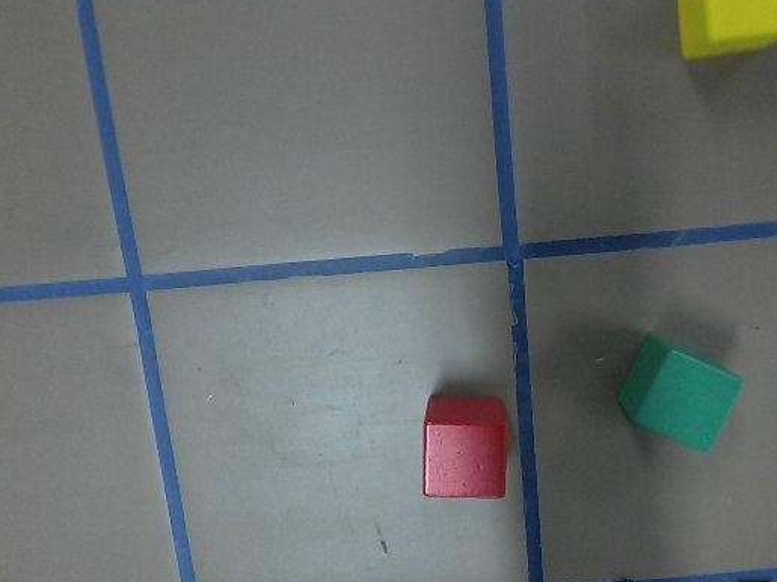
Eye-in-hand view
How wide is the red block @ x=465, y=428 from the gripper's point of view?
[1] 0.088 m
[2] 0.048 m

2

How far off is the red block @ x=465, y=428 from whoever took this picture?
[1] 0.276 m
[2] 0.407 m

2

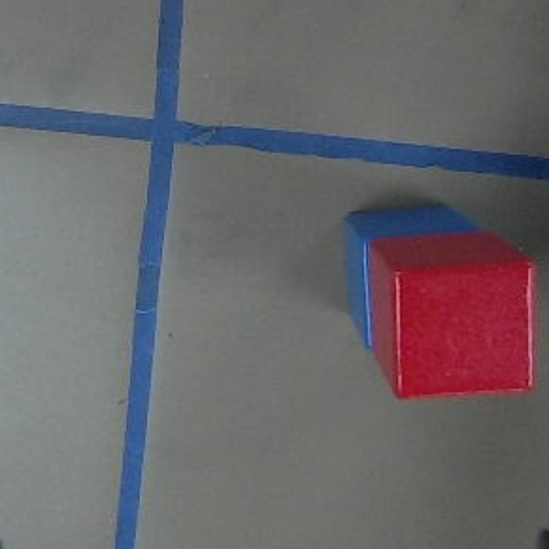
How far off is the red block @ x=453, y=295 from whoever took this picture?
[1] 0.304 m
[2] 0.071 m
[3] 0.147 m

1

